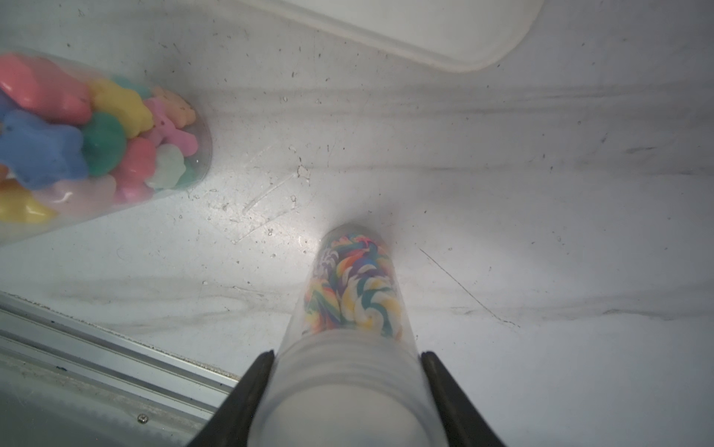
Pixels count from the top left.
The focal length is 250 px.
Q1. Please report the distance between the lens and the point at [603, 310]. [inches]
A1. 7.2 inches

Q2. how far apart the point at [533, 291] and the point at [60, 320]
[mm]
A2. 388 millimeters

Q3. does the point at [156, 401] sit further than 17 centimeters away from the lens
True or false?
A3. true

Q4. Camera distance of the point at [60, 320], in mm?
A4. 216 millimeters

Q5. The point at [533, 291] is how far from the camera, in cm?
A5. 18.2 centimeters

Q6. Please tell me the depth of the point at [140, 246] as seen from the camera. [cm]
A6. 19.1 centimeters

